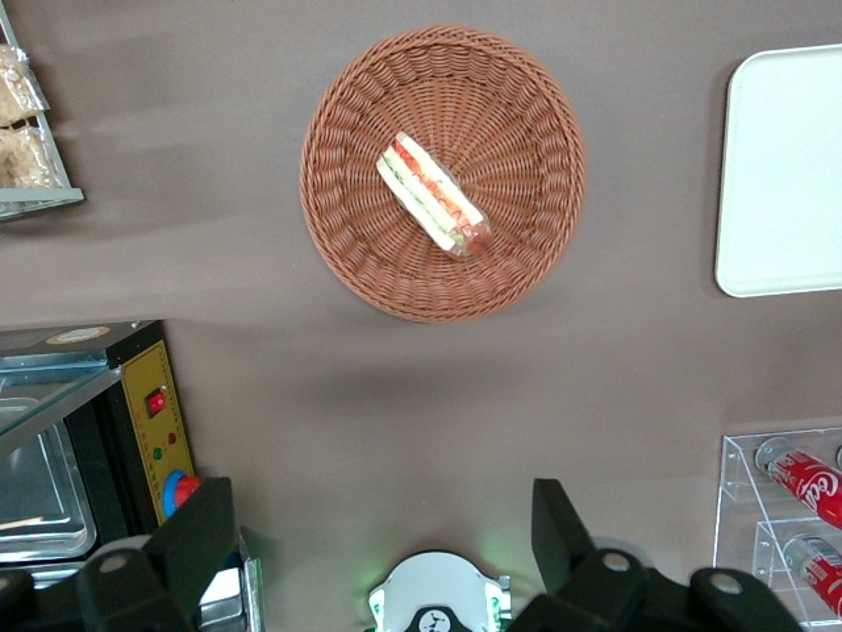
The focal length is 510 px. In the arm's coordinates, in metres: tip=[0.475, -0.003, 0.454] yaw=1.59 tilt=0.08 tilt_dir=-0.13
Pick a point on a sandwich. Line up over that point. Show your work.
Sandwich: at (434, 196)
Spot straight below the gripper: (416, 275)
Offset right in the picture ~ 0.021 m
Offset up in the picture ~ 0.088 m
Picture right, in the arm's axes = (cos(yaw), sin(yaw)) = (cos(1.59), sin(1.59)) = (-0.019, 1.000)
Picture up, in the arm's axes = (-sin(yaw), cos(yaw)) = (-1.000, -0.019)
Move = offset right * picture right + offset up * picture up = 0.021 * (-0.019, 1.000) + 0.088 * (-1.000, -0.019) = (-0.088, 0.019) m
Target = tip + move = (0.475, -0.003) + (-0.088, 0.019) = (0.387, 0.016) m
Length of the move = sqrt((-0.088)**2 + 0.019**2) = 0.090 m
Lined up before moving (within 0.02 m)? 0.090 >= 0.02, so no
